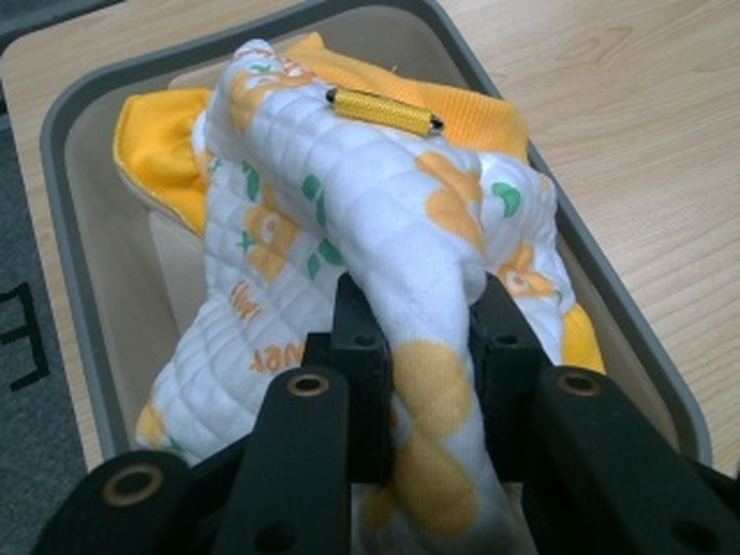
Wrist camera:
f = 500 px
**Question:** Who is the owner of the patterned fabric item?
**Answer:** The photo cannot show that.

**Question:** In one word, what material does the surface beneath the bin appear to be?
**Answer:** Wood

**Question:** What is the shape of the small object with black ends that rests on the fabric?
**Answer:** It is a slender cylinder.

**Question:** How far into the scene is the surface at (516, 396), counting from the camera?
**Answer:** 8.1 centimetres

